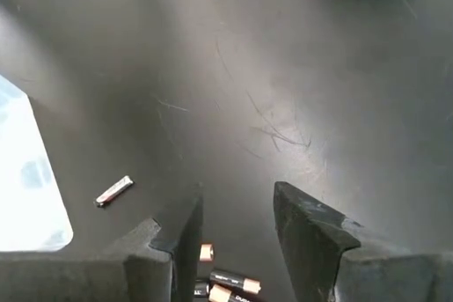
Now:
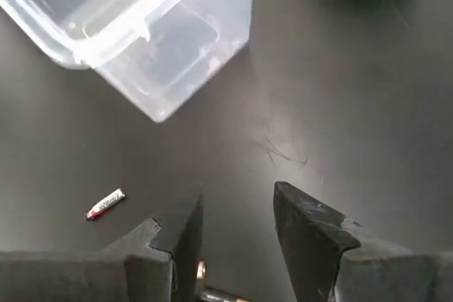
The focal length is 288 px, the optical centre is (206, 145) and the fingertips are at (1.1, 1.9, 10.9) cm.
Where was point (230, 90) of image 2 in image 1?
[232, 75]
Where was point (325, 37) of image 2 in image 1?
[326, 21]
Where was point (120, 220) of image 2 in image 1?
[130, 206]
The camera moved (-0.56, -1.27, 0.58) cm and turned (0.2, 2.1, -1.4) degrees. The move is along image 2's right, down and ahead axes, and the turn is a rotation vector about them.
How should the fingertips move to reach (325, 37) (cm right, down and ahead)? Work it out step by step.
In image 1: (326, 21)
Lens distortion: small
Corrected for the turn = (326, 21) rotated by (-0.2, -2.1, 1.4) degrees = (317, 27)
Disparity in y = 27 − 37 = -10 px
Pixels from centre = 27 − 145 = -118 px
Depth = (focal length × move down − pixels from centre × move ahead) ÷ disparity = (288 × (-1.27) − (-118) × 0.58) ÷ (-10) = (-365.76 − (-68.44)) ÷ (-10) = -297.32 ÷ (-10) = 29.7 cm
Right of the camera ≈ 12.5 cm
Down from the camera ≈ -11.3 cm
Offset = (right, down, depth) − fingertips = (12.5, -11.3, 29.7) − (1.1, 1.9, 10.9) = (11.4, -13.2, 18.8) cm
Between the fingers? no
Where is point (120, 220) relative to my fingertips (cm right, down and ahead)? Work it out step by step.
In image 1: (130, 206)
Lens distortion: small
Corrected for the turn = (130, 206) rotated by (-0.2, -2.1, 1.4) degrees = (117, 206)
Disparity in y = 206 − 220 = -14 px
Pixels from centre = 206 − 145 = 61 px
Depth = (focal length × move down − pixels from centre × move ahead) ÷ disparity = (288 × (-1.27) − 61 × 0.58) ÷ (-14) = (-365.76 − 35.38) ÷ (-14) = -401.14 ÷ (-14) = 28.7 cm
Right of the camera = (x − centre x) × depth ÷ focal length = (120 − 206) × 28.7 ÷ 288 = -8.6 cm
Down from the camera = (y − centre y) × depth ÷ focal length = (220 − 145) × 28.7 ÷ 288 = 7.5 cm
Offset = (right, down, depth) − fingertips = (-8.6, 7.5, 28.7) − (1.1, 1.9, 10.9) = (-9.7, 5.6, 17.8) cm
Between the fingers? no
